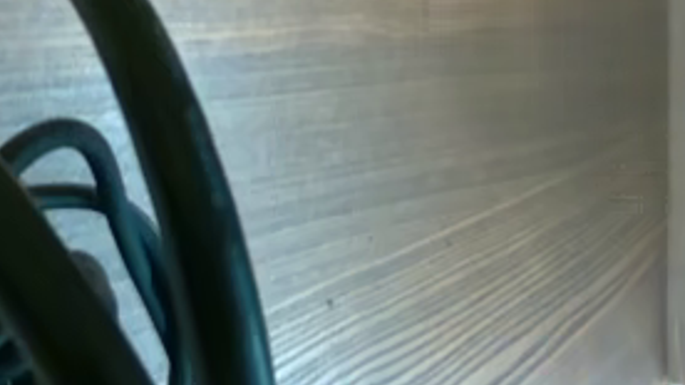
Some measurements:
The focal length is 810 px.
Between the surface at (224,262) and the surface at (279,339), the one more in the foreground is the surface at (224,262).
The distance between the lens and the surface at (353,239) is 425 millimetres.
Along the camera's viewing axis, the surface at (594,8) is 678 millimetres out.
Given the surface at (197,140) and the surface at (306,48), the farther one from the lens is the surface at (306,48).
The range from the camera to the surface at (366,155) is 429 millimetres.
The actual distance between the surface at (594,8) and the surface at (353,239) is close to 367 millimetres.
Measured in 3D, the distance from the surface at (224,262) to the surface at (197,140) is 12 millimetres.
